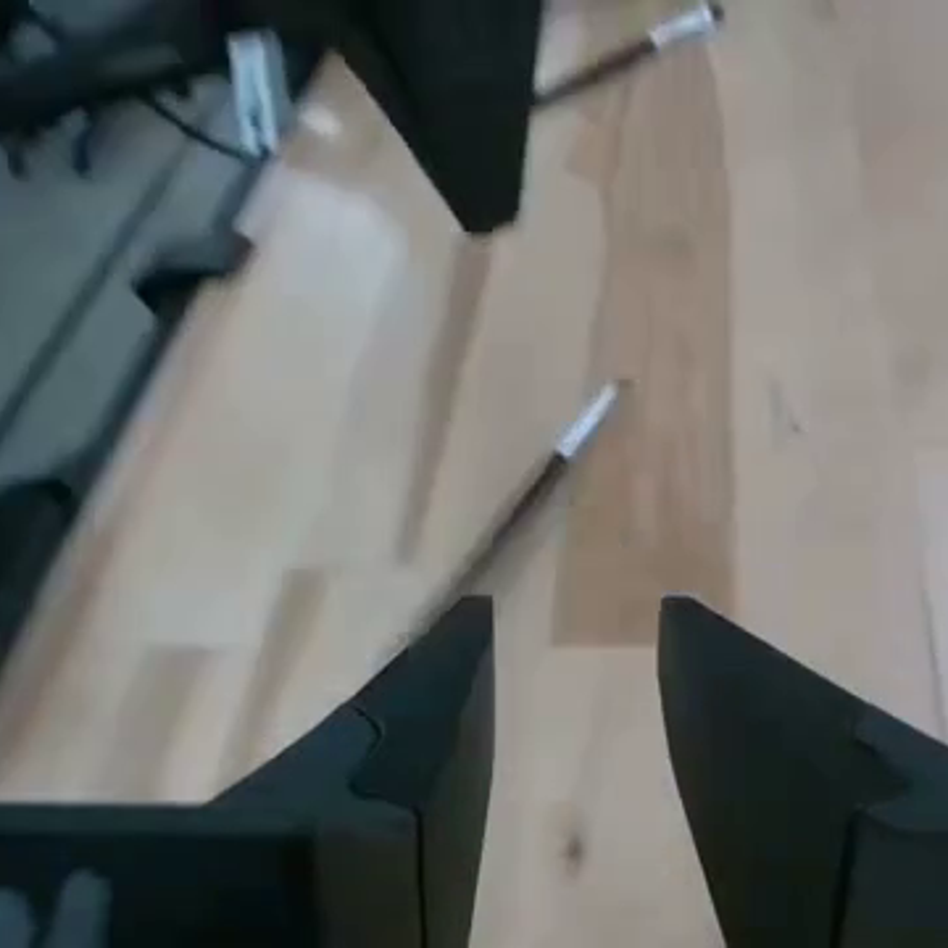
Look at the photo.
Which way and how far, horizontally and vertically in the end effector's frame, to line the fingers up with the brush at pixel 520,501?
3 millimetres left / 39 millimetres down
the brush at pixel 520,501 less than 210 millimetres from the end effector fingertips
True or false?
True
